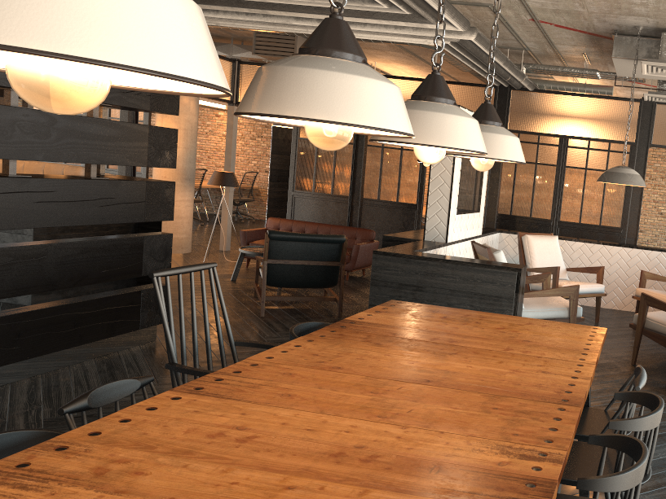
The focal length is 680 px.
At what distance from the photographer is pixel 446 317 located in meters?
3.29

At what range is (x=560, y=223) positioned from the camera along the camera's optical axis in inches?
387

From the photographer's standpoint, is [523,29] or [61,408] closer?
[61,408]

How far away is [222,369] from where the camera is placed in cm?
239

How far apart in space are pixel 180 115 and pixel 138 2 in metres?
9.61

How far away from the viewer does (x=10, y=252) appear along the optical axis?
459 cm

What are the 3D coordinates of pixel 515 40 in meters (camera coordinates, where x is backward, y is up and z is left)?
(-7.72, 2.45, -2.03)

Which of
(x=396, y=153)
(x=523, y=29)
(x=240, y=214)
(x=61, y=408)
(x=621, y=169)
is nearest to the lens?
(x=61, y=408)

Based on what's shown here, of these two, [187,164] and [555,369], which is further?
[187,164]

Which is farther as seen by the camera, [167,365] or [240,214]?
[240,214]

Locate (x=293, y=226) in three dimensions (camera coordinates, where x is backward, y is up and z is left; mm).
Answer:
(-9725, 302, 483)

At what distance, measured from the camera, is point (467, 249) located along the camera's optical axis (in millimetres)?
7126

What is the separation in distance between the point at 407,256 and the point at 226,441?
3659mm

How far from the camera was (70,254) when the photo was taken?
495cm

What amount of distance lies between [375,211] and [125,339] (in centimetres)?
606

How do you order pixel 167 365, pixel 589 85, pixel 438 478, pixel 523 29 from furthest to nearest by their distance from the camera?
pixel 589 85
pixel 523 29
pixel 167 365
pixel 438 478

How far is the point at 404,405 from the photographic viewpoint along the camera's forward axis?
205 cm

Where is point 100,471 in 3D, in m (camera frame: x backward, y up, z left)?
(-1.66, -0.47, 0.46)

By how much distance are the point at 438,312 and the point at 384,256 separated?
2039 millimetres

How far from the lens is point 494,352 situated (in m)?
2.67

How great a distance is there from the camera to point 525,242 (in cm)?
736

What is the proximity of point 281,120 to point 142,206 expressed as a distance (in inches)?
155

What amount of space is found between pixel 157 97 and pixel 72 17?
4.81 m
